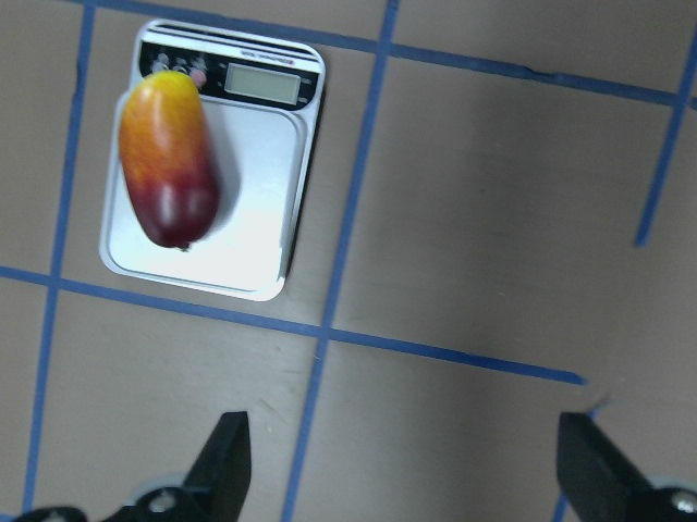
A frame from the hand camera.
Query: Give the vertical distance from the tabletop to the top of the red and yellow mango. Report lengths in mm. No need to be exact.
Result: 73 mm
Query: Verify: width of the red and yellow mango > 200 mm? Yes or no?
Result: no
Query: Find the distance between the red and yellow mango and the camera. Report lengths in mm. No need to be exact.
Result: 348 mm
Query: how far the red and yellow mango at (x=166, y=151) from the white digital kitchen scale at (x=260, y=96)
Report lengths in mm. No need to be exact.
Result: 90 mm
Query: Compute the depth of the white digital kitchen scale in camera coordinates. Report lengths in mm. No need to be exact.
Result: 395 mm
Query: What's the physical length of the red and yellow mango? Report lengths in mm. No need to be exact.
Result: 123 mm
